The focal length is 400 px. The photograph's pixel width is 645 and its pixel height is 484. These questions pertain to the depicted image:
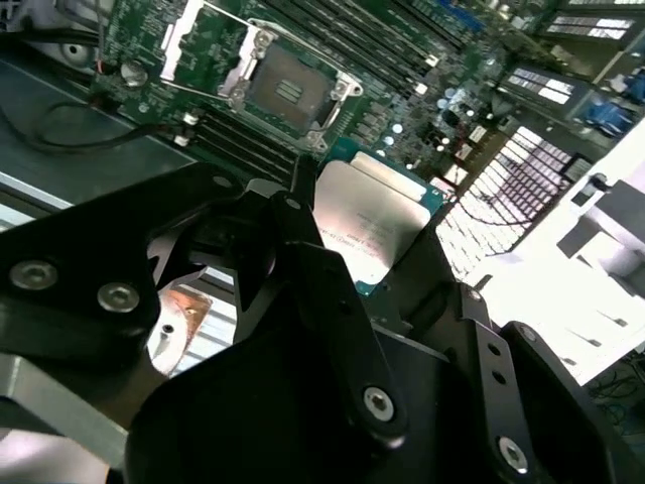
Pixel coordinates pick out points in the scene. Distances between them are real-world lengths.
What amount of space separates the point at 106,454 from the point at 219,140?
30.6cm

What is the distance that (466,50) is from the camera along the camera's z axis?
30.7cm

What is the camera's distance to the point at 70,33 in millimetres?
311

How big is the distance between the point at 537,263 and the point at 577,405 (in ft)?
1.284

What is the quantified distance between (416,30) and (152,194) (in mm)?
278

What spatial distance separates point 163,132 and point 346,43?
0.162m

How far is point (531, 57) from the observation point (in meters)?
0.278

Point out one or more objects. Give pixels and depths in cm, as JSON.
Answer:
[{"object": "cpu", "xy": [378, 216], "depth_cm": 14.7}, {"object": "motherboard", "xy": [423, 71], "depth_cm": 31.1}]

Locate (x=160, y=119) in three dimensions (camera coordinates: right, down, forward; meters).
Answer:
(-0.134, -0.101, 0.332)

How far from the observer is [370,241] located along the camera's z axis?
148 millimetres

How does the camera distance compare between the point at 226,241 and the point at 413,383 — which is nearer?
the point at 413,383

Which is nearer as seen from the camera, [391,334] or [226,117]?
[391,334]

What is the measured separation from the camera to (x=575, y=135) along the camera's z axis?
0.787 ft

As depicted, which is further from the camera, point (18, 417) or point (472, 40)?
point (472, 40)

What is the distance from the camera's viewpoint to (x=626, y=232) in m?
0.325

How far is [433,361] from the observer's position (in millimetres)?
90

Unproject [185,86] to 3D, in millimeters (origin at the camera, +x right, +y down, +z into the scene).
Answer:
(-109, -123, 317)

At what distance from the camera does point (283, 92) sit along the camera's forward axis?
0.321m
